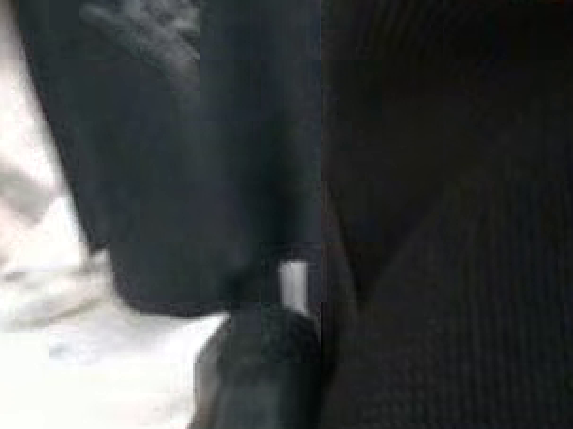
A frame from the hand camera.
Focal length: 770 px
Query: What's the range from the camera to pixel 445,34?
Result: Roughly 6.1 centimeters
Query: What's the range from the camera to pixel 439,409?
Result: Roughly 5.3 centimeters
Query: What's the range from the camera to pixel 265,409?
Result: Roughly 6.7 centimeters
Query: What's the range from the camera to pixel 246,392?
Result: Roughly 7.0 centimeters
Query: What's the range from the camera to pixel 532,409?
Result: Roughly 5.2 centimeters
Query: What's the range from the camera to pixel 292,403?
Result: Roughly 6.8 centimeters
